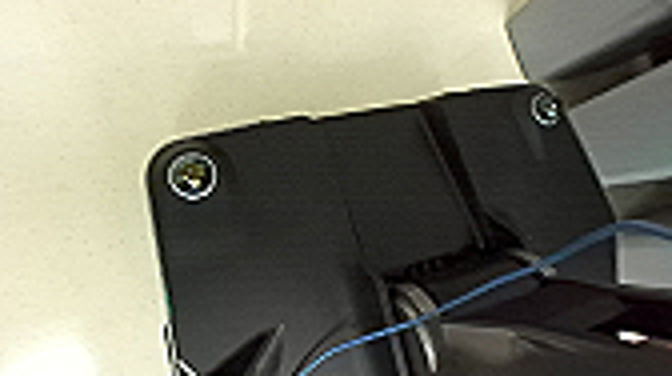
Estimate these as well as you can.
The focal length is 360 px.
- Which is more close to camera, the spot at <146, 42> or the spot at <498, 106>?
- The spot at <498, 106>
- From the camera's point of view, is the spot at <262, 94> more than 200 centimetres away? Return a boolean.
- False
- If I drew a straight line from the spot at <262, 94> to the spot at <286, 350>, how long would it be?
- 54.2 centimetres
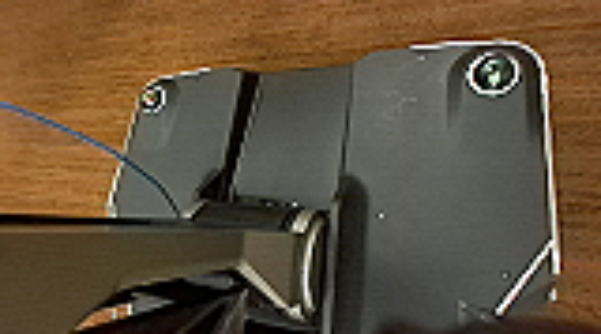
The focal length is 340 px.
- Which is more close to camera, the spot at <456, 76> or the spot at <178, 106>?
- The spot at <456, 76>
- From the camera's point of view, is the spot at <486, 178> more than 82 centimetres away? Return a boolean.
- False
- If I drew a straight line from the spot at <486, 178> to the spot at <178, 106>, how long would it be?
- 49.2 centimetres
